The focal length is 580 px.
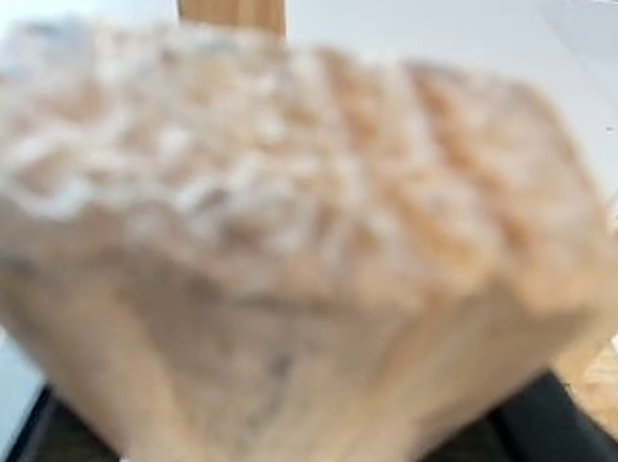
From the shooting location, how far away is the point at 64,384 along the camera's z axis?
0.06 metres

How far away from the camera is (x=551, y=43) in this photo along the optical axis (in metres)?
0.59

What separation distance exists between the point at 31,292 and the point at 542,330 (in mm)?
45

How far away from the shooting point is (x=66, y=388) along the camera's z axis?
61 mm

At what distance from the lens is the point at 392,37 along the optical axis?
0.55 m

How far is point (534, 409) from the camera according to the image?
67mm

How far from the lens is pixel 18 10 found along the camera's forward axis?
0.48 metres

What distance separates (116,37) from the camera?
58 millimetres

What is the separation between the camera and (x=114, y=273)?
45 millimetres

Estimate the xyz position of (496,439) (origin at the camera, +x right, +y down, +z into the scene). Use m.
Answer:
(0.020, 0.023, 0.065)

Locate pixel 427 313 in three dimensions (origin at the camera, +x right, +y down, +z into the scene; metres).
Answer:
(0.010, 0.007, 0.050)

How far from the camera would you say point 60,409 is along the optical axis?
0.06 metres

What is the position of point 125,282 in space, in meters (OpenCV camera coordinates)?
(-0.015, 0.004, 0.046)
